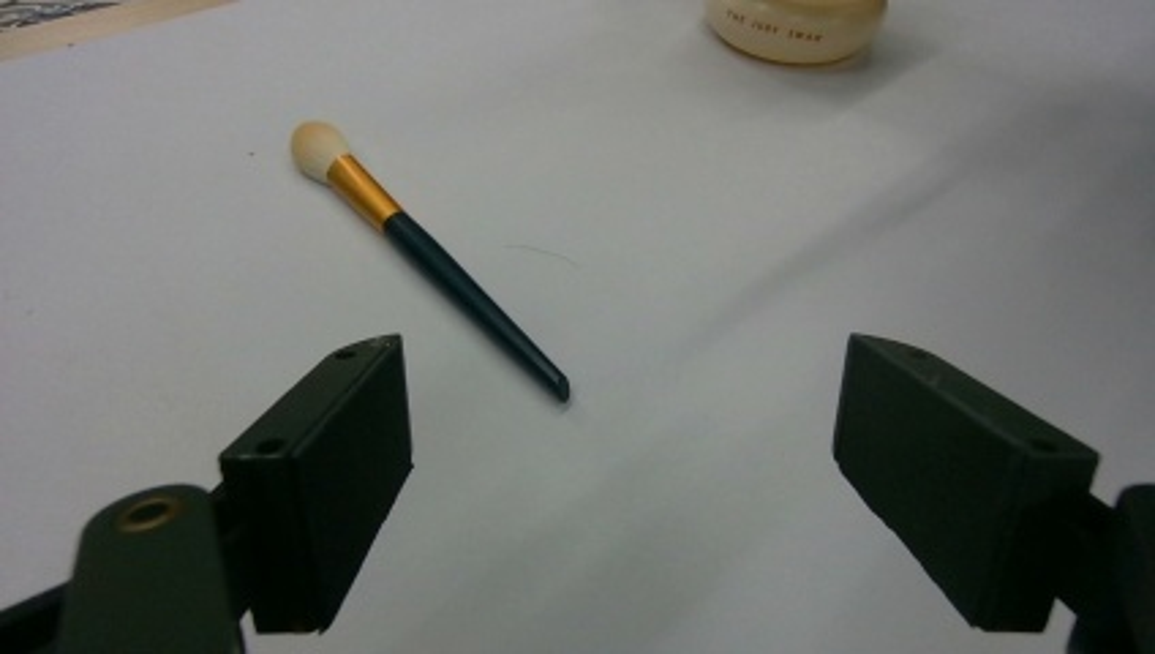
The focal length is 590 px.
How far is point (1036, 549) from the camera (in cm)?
6.8
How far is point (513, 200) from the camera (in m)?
0.259
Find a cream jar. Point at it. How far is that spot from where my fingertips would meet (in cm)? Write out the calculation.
Where the fingertips would meet: at (628, 366), depth ≈ 11.4 cm
Cream jar: at (796, 25), depth ≈ 31.0 cm
Forward = object depth - fingertip depth = 31.0 - 11.4 = 19.6 cm
Right of the fingertips ≈ 10.6 cm
Down from the fingertips ≈ -16.7 cm
Total distance = sqrt(forward^2 + right^2 + down^2) = sqrt(19.6^2 + 10.6^2 + (-16.7)^2) = 27.8 cm
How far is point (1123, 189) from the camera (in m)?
0.284
